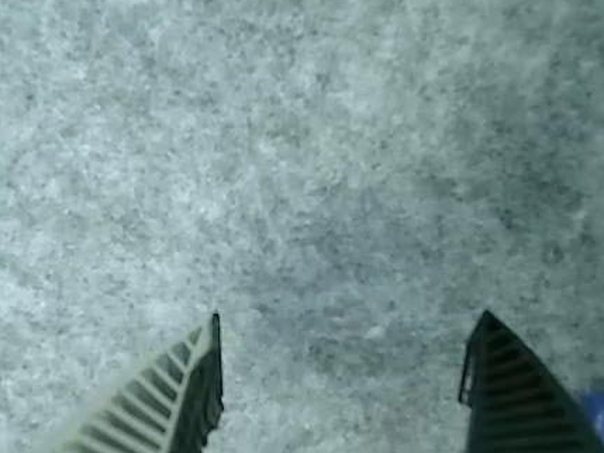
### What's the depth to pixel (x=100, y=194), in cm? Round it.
13 cm

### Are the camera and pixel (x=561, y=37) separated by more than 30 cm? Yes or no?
No

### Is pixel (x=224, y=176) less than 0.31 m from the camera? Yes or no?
Yes

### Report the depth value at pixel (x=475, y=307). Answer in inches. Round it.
6 in

